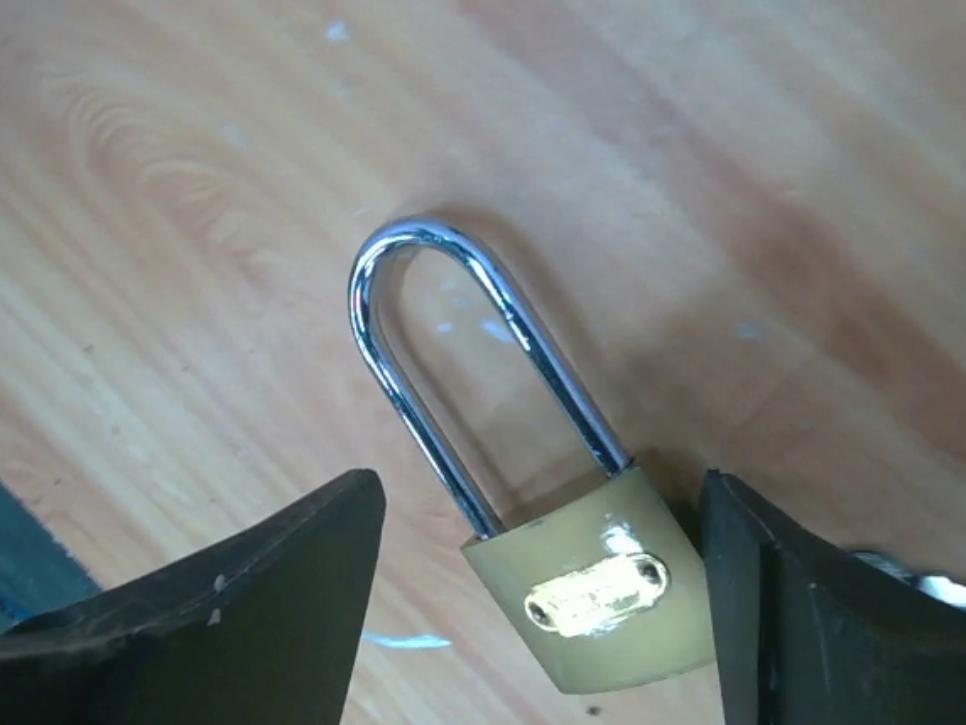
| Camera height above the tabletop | 13.4 centimeters |
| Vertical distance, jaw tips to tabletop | 1.9 centimeters |
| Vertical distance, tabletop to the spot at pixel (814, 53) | 0.0 centimeters |
